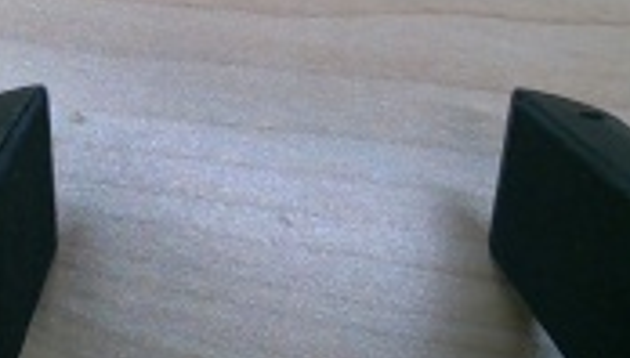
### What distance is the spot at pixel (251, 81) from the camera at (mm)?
120 millimetres

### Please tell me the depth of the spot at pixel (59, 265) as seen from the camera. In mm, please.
106 millimetres

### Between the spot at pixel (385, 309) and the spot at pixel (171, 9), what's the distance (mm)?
57 millimetres

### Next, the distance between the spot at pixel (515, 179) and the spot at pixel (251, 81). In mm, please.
44 millimetres

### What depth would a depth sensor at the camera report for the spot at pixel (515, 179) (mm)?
94 millimetres

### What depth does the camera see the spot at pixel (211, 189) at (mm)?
112 millimetres

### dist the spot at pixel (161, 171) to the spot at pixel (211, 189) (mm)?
8 millimetres

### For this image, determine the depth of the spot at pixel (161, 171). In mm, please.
112 millimetres

